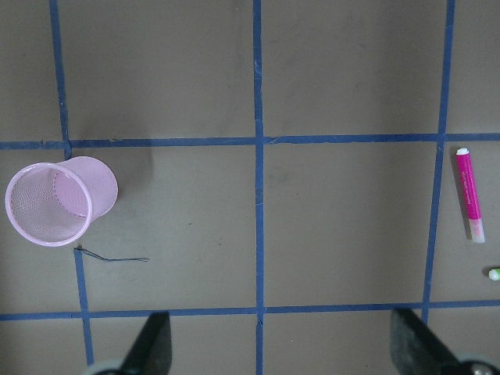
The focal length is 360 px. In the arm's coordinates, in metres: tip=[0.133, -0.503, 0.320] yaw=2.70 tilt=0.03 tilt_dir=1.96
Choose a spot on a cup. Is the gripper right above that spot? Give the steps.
Cup: pixel (58, 201)
Going straight down, the gripper lands at: (255, 198)
Error right in the picture ≈ -0.252 m
Error up in the picture ≈ 0.004 m
Picture right, in the arm's axes = (cos(yaw), sin(yaw)) = (cos(2.70), sin(2.70)) = (-0.904, 0.427)
Picture up, in the arm's axes = (-sin(yaw), cos(yaw)) = (-0.427, -0.904)
Move = error right × picture right + error up × picture up = -0.252 × (-0.904, 0.427) + 0.004 × (-0.427, -0.904) = (0.226, -0.111) m
Goal = tip + move = (0.133, -0.503) + (0.226, -0.111) = (0.359, -0.614) m
Distance to move = √(0.226² + (-0.111)²) = 0.252 m
Lined up (within 0.02 m)? 0.252 ≥ 0.02, so no
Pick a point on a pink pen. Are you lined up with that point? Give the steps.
Pink pen: pixel (470, 196)
Going straight down, the gripper lands at: (255, 198)
Error right in the picture ≈ 0.288 m
Error up in the picture ≈ -0.003 m
Picture right, in the arm's axes = (cos(yaw), sin(yaw)) = (cos(2.70), sin(2.70)) = (-0.904, 0.427)
Picture up, in the arm's axes = (-sin(yaw), cos(yaw)) = (-0.427, -0.904)
Move = error right × picture right + error up × picture up = 0.288 × (-0.904, 0.427) + (-0.003) × (-0.427, -0.904) = (-0.259, 0.126) m
Goal = tip + move = (0.133, -0.503) + (-0.259, 0.126) = (-0.126, -0.377) m
Distance to move = √((-0.259)² + 0.126²) = 0.288 m
Lined up (within 0.02 m)? 0.288 ≥ 0.02, so no
